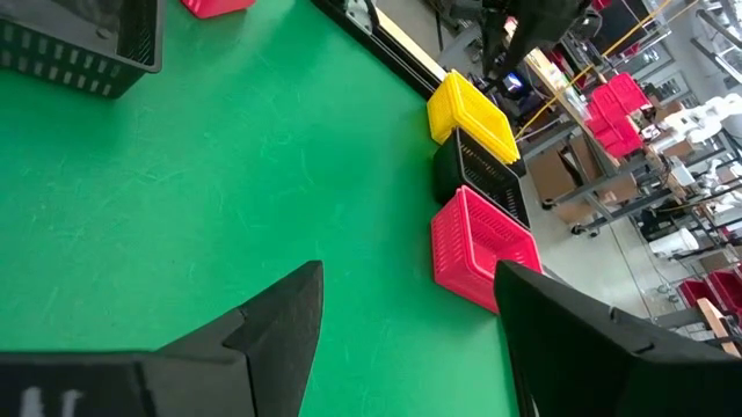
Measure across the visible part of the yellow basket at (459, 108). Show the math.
Actual span ~ 16.1 cm
Edge pixels: (434, 95), (509, 163)
Span in the image = sqrt((509 - 434)**2 + (163 - 95)**2) = 101 px
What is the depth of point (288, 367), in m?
0.07
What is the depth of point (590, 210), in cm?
341.4
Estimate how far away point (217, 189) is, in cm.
28.1
